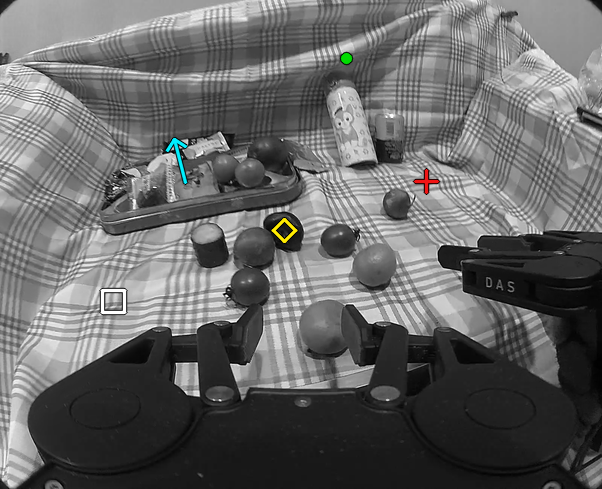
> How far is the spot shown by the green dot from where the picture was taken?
It's 0.412 m away.
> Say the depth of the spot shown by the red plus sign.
The camera is 0.405 m from the spot shown by the red plus sign.
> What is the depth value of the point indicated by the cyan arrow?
Estimated at 0.470 m.
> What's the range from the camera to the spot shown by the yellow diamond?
Depth: 0.286 m.
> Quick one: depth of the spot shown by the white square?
About 0.233 m.
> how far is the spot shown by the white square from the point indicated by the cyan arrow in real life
Approximately 0.356 m.
